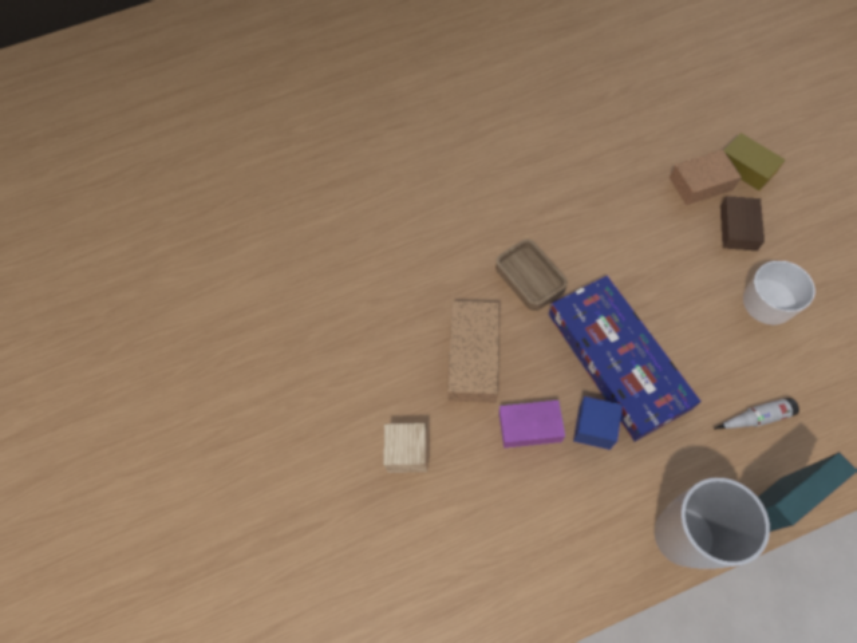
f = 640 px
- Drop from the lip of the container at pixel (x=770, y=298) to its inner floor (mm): 35
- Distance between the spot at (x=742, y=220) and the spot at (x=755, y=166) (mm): 76
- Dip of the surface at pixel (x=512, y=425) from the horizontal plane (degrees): 0
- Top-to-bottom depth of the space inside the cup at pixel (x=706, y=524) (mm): 104
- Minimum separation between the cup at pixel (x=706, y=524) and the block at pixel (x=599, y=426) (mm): 71
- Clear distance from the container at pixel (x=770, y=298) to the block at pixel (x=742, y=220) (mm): 36
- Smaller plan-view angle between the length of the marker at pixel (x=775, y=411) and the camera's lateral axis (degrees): 15
